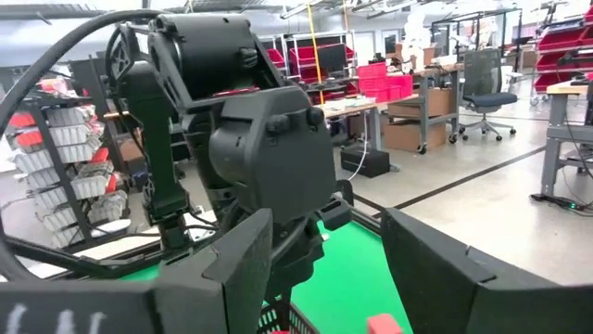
1. Please tell me the depth of point (8,36) as seen from the camera. In feet, please. Tell me briefly.
The distance from the camera to point (8,36) is 13.3 feet.
2. Pick the nearer of point (219,262) and point (342,130). Use a full sentence.
When point (219,262) and point (342,130) are compared by distance to the camera, the closer is point (219,262).
3. So how far is point (95,184) from point (71,196)? In feet, please. Tell me briefly.
The Euclidean distance from point (95,184) to point (71,196) measures 0.6 feet.
